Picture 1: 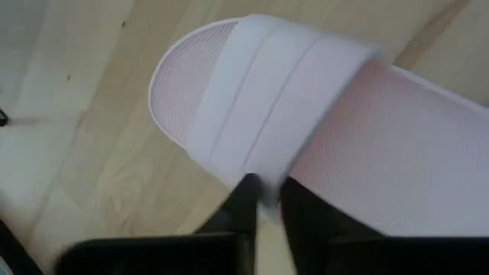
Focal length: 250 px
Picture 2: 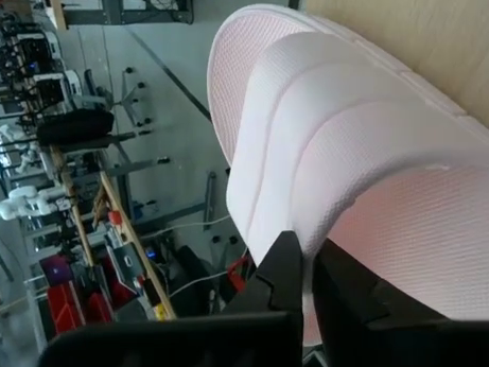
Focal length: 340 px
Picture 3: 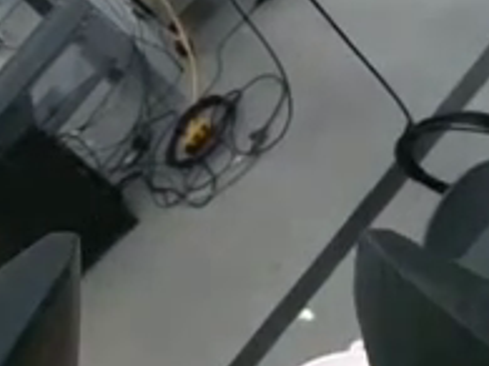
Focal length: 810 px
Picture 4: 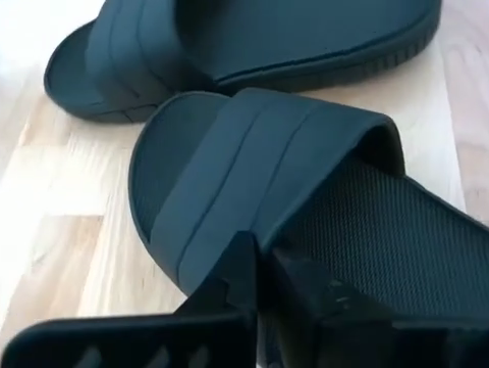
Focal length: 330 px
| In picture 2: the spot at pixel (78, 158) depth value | 402.0 centimeters |
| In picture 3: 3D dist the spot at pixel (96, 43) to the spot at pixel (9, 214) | 66.4 centimeters |
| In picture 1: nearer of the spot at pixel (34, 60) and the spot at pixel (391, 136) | The spot at pixel (391, 136) |
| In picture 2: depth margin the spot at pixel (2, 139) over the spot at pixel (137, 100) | 96.4 centimeters |
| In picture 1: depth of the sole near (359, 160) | 12.8 centimeters |
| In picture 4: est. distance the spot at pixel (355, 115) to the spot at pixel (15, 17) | 34.6 centimeters |
